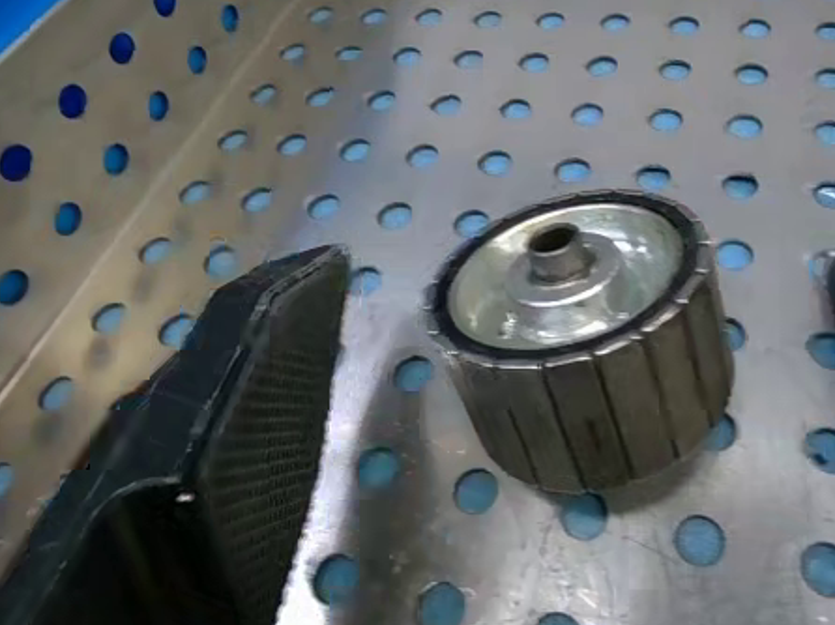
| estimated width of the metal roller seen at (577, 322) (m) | 0.032 |
